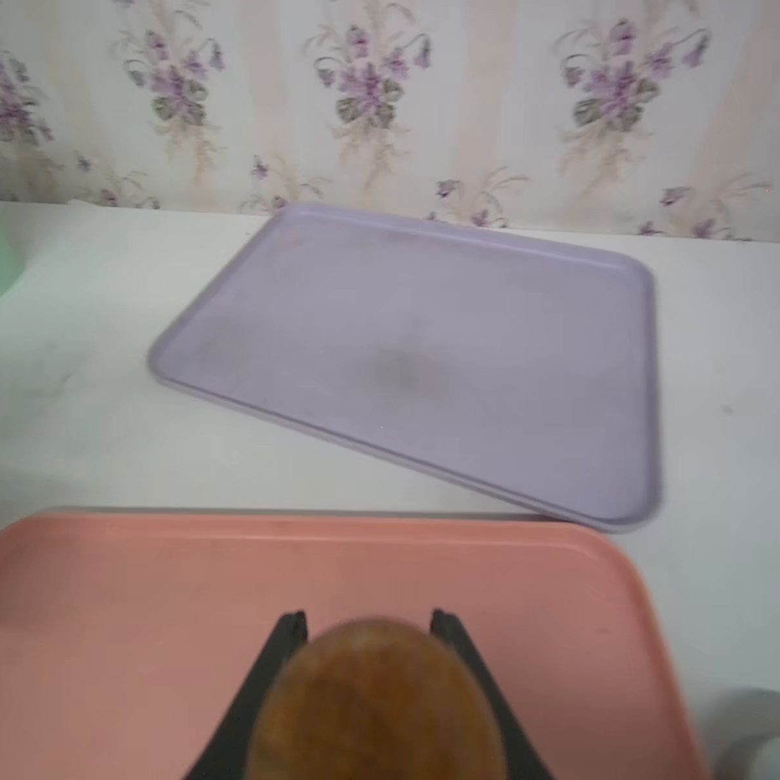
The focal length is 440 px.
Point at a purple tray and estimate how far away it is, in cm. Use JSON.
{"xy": [457, 350], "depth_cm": 35.7}
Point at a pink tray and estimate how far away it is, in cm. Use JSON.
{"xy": [116, 615], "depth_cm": 24.3}
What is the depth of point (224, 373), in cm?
35.4
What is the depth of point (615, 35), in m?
0.38
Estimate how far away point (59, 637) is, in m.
0.24
